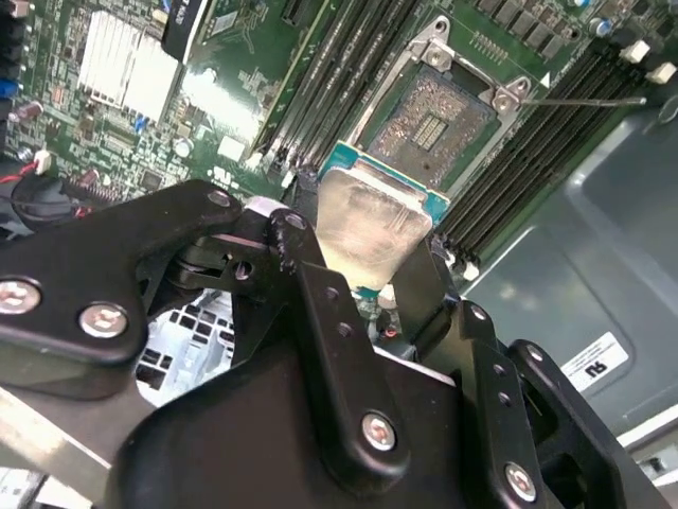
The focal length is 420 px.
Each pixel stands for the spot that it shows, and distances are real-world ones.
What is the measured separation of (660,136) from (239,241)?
23.1 cm

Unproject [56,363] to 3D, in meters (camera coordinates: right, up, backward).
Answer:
(-0.037, -0.015, -0.055)

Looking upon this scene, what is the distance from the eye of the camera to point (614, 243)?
210 mm

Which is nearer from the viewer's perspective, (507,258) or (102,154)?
(102,154)

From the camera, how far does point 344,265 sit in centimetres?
15.4

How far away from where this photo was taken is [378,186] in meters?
0.14

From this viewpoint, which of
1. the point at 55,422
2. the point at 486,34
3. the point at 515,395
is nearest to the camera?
the point at 55,422

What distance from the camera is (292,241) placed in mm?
104

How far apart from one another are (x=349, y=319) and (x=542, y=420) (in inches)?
2.27

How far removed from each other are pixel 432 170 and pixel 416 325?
145 mm

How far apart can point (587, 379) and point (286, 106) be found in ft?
0.66

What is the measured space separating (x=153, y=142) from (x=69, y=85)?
5.1cm

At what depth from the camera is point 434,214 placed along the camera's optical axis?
0.483ft

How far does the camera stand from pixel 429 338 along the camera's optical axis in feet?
0.40

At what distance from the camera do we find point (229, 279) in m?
0.10

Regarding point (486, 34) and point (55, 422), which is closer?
point (55, 422)

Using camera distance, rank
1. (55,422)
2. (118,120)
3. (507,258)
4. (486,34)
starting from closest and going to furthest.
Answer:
(55,422)
(486,34)
(118,120)
(507,258)

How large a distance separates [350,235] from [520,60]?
0.15 m

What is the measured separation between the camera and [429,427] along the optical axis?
0.253 feet

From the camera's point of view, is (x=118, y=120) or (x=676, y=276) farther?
(x=118, y=120)

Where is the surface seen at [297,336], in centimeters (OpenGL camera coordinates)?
(-0.8, -1.6, -8.0)

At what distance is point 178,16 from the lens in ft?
0.49

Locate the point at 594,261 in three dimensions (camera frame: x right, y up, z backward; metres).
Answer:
(0.134, -0.005, -0.216)
